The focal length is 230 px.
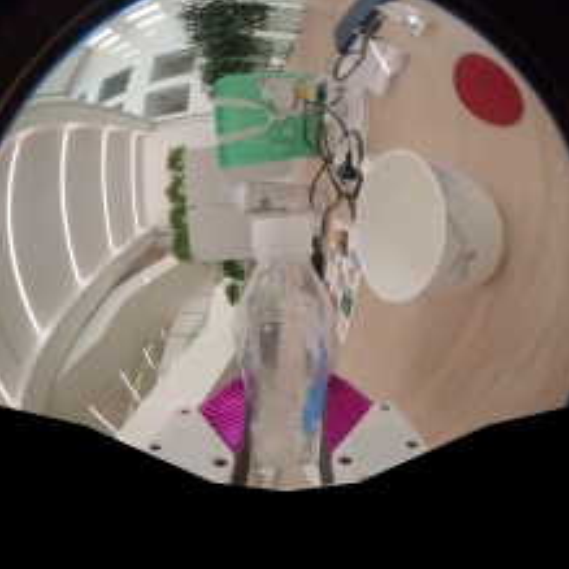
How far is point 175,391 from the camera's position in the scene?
3062 millimetres

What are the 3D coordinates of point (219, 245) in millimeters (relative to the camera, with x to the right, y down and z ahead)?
(-886, -531, 2980)

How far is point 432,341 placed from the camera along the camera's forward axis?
184 mm

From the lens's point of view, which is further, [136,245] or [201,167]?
[136,245]

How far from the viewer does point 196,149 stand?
89.80 inches

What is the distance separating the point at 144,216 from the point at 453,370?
8392mm

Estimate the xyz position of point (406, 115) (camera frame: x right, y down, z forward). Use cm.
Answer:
(14.0, -19.6, 17.4)

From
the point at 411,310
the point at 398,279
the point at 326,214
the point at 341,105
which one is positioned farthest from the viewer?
the point at 326,214

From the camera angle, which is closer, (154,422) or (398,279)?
(398,279)

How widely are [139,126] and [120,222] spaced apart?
3.141 m

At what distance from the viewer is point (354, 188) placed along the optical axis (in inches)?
13.11

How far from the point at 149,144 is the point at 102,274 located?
430.0cm

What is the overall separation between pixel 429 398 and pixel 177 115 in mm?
7727

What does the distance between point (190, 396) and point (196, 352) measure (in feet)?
3.219

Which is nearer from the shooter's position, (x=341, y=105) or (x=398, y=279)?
(x=398, y=279)

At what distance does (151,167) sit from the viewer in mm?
5622

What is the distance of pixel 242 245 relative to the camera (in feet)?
9.939

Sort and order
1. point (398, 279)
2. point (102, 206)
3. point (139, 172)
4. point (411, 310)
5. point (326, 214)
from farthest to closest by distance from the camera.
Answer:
point (139, 172) > point (102, 206) > point (326, 214) > point (411, 310) > point (398, 279)

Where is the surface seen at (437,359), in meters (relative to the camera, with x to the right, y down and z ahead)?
(0.147, 0.073, 0.172)

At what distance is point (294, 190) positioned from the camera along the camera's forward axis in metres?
0.525

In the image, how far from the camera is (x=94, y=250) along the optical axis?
173.13 inches

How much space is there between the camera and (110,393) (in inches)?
130.82

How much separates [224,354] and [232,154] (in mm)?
3933
